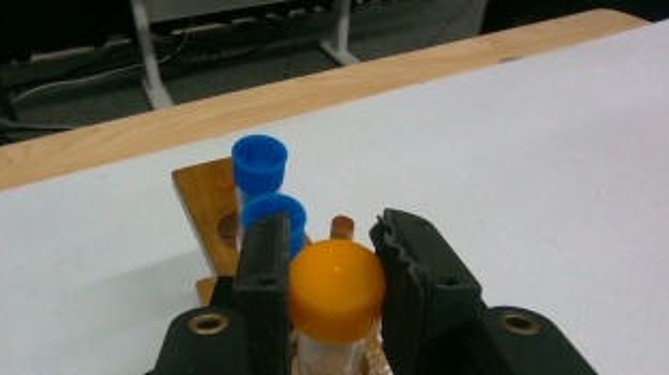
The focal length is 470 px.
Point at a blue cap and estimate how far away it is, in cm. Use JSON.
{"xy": [258, 151], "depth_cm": 13.1}
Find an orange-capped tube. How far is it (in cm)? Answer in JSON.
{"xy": [337, 288], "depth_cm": 8.9}
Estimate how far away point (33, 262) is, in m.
0.27
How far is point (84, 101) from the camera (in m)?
1.67
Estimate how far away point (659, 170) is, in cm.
33.7
